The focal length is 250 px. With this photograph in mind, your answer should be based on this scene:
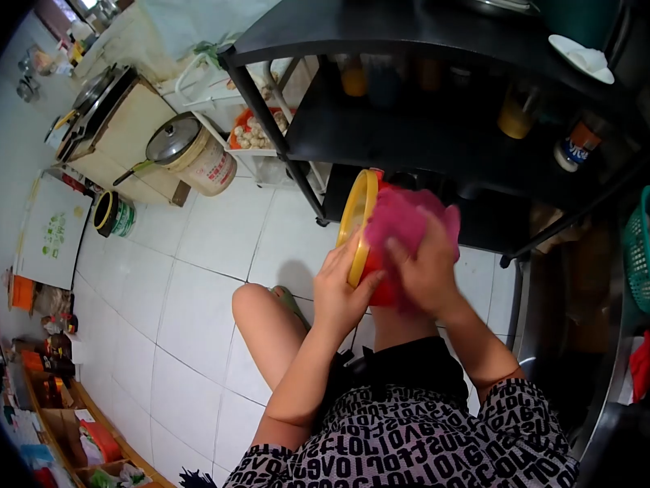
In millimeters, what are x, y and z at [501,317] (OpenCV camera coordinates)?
(691, 294, 778)

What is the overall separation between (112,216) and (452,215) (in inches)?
66.24

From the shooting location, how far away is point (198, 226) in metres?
1.194

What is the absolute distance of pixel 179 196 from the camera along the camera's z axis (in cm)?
120.5

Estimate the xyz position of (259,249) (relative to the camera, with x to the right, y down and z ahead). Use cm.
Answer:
(-28.8, 2.5, 107.3)

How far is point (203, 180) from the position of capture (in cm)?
108.0

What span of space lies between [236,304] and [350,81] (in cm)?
60.5

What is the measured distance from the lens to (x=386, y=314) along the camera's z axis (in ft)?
1.495

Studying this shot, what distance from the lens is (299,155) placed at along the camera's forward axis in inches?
23.42

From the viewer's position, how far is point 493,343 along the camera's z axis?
275 millimetres

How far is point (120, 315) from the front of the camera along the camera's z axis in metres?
1.172

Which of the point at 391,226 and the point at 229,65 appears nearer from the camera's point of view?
the point at 391,226

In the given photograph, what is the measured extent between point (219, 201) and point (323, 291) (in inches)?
43.10

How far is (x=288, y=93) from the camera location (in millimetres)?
838

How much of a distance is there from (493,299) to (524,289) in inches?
5.66

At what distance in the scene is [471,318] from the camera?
0.270 meters

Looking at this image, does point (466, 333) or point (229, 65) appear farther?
point (229, 65)

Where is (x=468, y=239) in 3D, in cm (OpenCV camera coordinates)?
(56.2, -1.5, 86.7)

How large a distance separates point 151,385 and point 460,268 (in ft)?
5.415

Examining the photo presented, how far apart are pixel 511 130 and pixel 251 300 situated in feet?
2.412
